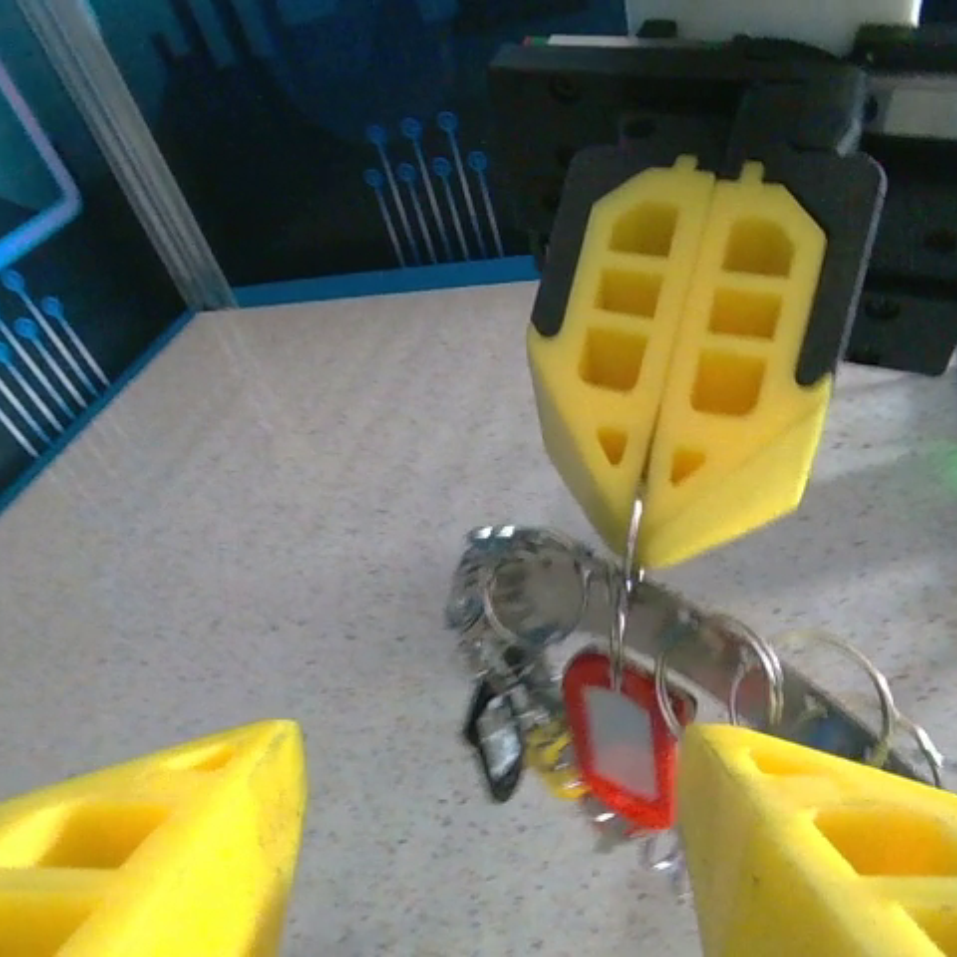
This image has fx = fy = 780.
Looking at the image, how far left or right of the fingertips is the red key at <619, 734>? Right by 2.2cm
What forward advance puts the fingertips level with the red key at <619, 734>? 3.2cm
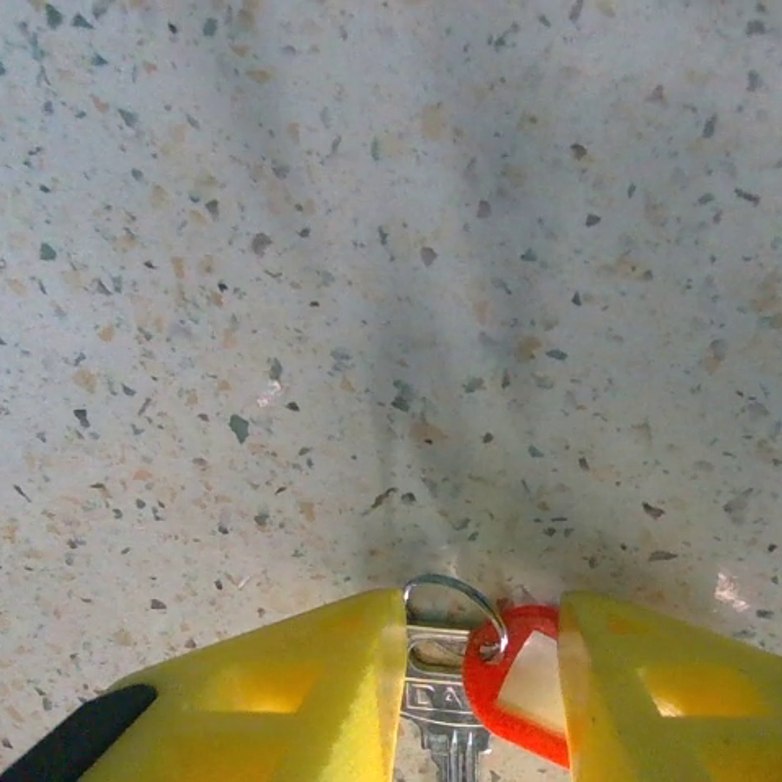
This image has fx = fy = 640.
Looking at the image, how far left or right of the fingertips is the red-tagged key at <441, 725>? Left by 0.6cm
